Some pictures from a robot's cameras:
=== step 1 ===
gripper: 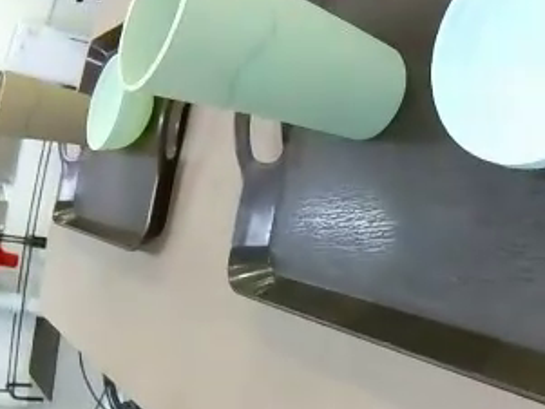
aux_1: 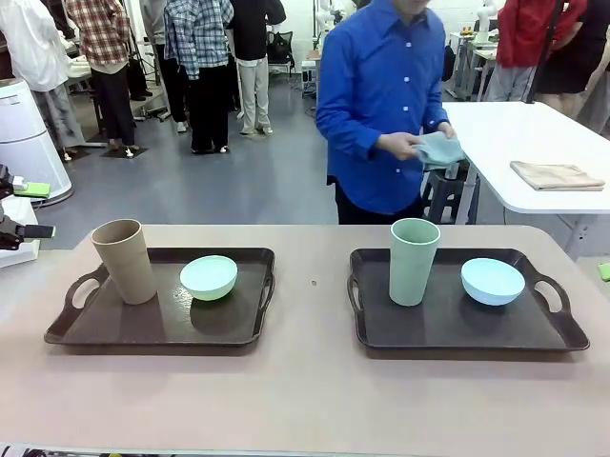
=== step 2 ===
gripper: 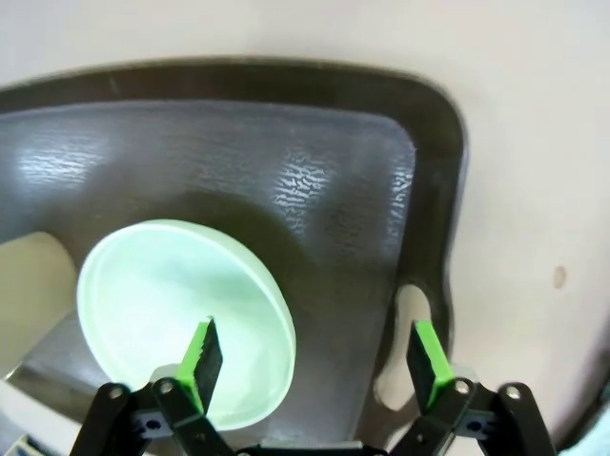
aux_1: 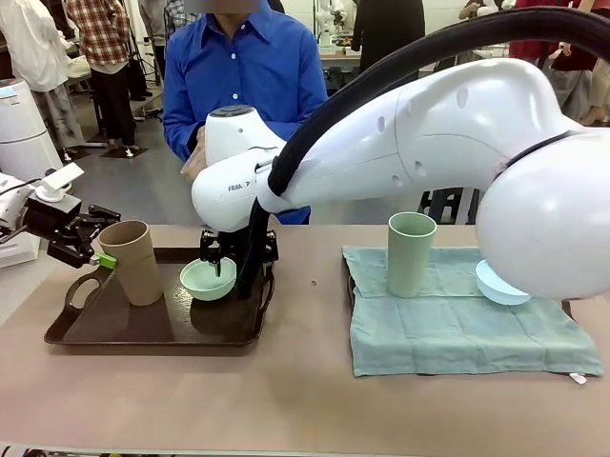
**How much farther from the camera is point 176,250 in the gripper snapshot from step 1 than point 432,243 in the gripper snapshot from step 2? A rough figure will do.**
485 millimeters

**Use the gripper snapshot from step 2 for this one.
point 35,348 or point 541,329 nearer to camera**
point 541,329

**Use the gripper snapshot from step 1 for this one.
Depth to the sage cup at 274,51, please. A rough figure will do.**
344 millimeters

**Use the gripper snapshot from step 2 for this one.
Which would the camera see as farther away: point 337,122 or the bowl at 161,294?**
the bowl at 161,294

